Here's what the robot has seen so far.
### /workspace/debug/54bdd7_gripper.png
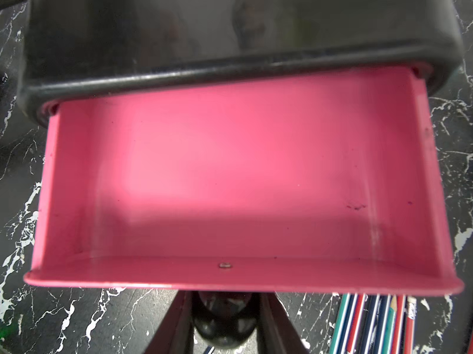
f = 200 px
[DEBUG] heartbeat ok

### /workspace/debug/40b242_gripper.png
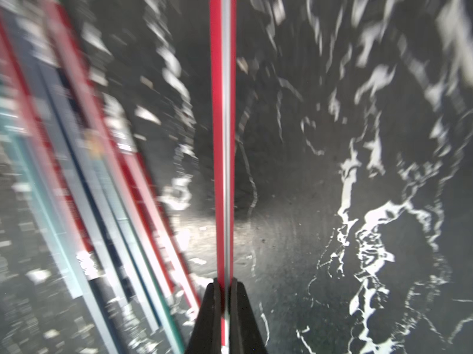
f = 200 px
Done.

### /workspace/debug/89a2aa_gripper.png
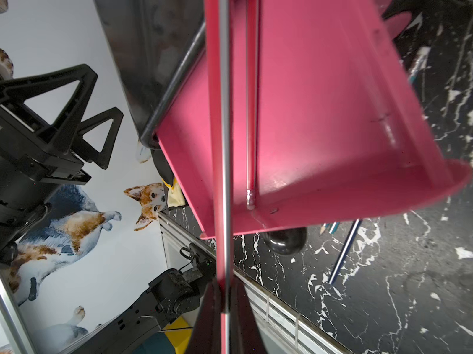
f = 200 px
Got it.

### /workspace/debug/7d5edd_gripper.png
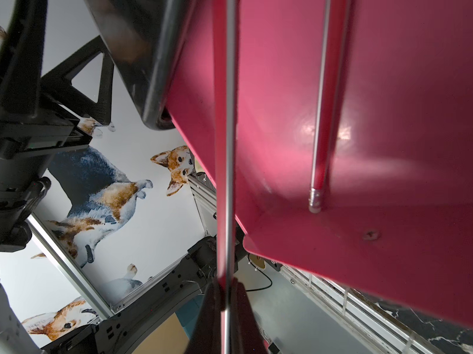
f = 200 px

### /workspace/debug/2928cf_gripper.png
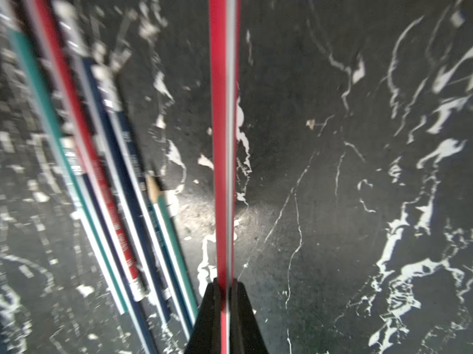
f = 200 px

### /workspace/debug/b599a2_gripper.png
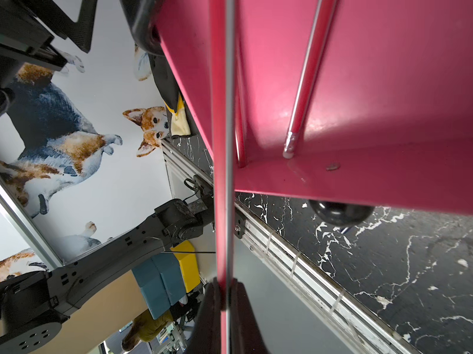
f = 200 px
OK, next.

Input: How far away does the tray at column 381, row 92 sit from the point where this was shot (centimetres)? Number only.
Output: 9
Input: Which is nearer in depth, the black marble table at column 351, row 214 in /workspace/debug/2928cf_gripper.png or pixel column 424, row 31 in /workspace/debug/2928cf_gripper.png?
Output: pixel column 424, row 31 in /workspace/debug/2928cf_gripper.png
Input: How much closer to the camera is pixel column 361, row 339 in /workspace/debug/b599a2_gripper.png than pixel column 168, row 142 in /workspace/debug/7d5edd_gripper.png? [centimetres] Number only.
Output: 32
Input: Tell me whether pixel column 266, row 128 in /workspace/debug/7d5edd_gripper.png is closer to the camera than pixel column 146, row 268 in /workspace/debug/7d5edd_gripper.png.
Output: yes
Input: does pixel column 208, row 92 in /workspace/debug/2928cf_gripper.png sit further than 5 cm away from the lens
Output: yes
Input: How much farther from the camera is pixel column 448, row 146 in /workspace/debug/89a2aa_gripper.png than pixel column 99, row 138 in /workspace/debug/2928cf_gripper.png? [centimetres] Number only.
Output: 6
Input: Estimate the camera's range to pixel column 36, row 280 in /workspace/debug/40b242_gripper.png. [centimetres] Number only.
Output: 13
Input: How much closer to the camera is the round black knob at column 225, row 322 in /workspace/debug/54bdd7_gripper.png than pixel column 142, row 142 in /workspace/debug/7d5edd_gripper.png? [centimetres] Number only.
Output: 50
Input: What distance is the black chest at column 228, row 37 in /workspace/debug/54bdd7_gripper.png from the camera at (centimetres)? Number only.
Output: 7
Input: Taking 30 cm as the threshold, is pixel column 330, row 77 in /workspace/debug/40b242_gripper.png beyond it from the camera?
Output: no
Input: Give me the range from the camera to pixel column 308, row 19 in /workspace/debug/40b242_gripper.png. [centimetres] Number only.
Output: 11
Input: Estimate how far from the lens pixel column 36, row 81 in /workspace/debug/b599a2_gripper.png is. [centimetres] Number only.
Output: 41
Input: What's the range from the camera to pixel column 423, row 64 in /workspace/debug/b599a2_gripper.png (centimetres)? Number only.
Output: 8
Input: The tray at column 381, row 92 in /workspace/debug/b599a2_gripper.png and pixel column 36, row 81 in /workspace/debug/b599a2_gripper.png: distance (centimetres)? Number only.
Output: 62
